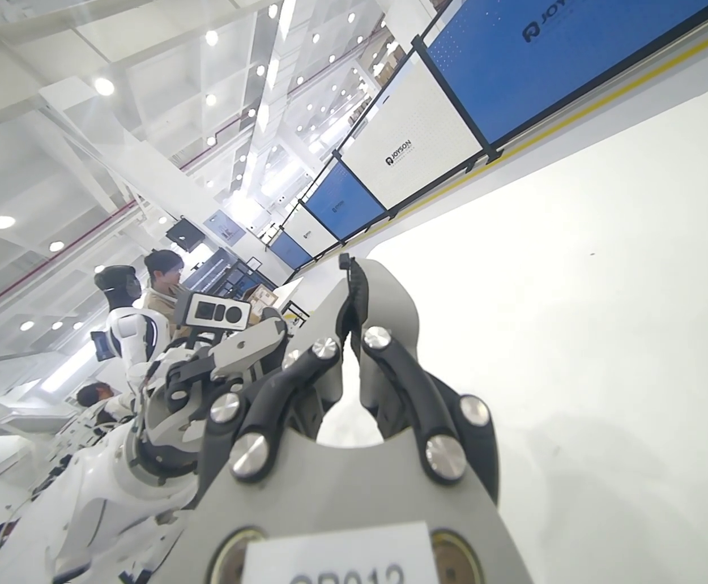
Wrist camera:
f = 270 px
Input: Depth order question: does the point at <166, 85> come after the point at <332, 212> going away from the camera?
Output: Yes.
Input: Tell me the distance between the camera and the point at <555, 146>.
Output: 5.3ft or so.
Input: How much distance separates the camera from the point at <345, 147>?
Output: The point at <345, 147> sits about 9.2ft away.
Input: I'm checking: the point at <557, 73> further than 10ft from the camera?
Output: No.
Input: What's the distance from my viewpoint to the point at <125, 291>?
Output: Estimated at 4.9ft.
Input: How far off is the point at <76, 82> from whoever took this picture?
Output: Somewhere near 12.6ft.
